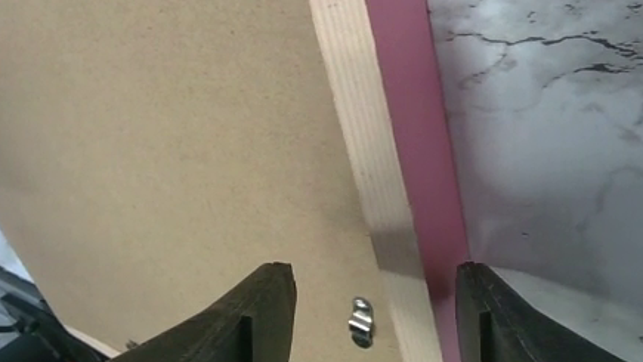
**Question:** Does the ray from the fingers go within 2 cm of the small metal clip located at <362, 313>? Reply YES or NO.
**Answer:** NO

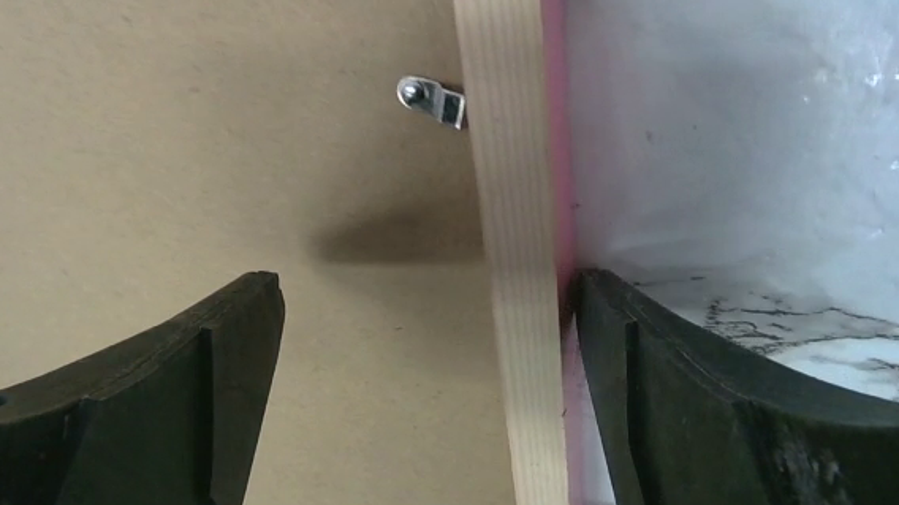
**Question:** Does the ray from the fingers go within 2.6 cm of the small metal clip located at <423, 95>? Reply YES or NO.
**Answer:** NO

